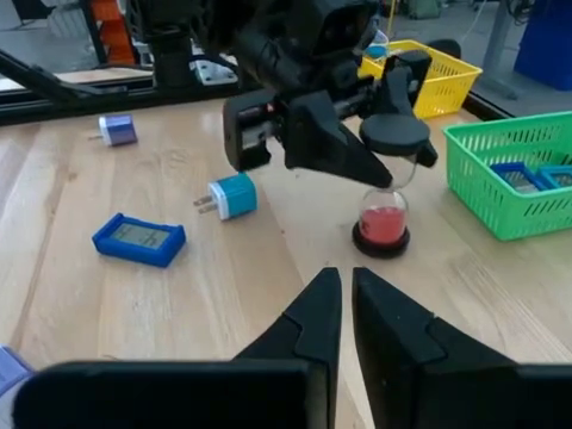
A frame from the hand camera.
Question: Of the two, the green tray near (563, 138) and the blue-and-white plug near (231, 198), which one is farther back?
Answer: green tray

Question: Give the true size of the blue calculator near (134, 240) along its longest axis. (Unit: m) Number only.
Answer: 0.066

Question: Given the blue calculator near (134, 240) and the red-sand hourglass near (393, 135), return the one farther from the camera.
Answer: blue calculator

